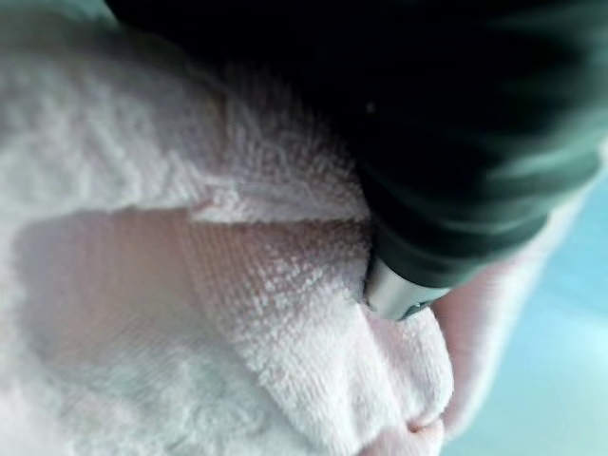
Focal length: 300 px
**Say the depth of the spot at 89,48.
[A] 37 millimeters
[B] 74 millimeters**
B

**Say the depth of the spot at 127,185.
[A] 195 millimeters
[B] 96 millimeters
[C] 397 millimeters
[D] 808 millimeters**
B

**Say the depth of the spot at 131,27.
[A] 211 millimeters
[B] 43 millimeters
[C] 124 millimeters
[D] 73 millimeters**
D

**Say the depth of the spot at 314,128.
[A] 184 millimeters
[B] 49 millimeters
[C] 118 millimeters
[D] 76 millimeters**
D

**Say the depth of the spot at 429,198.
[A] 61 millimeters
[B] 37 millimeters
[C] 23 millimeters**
A

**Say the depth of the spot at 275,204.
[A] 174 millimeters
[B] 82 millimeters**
B

